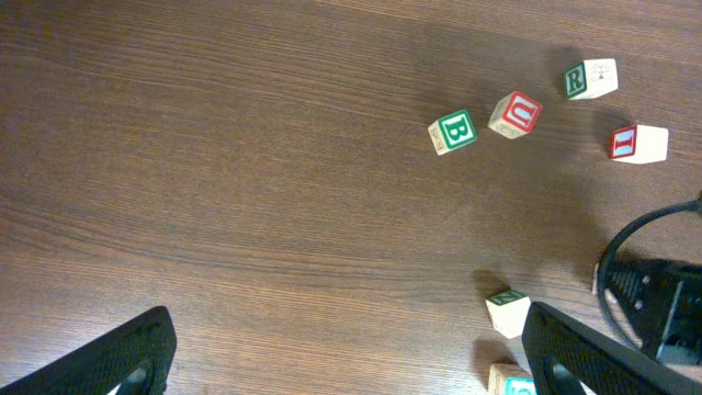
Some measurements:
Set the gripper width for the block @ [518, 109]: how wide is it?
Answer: 1.5 inches
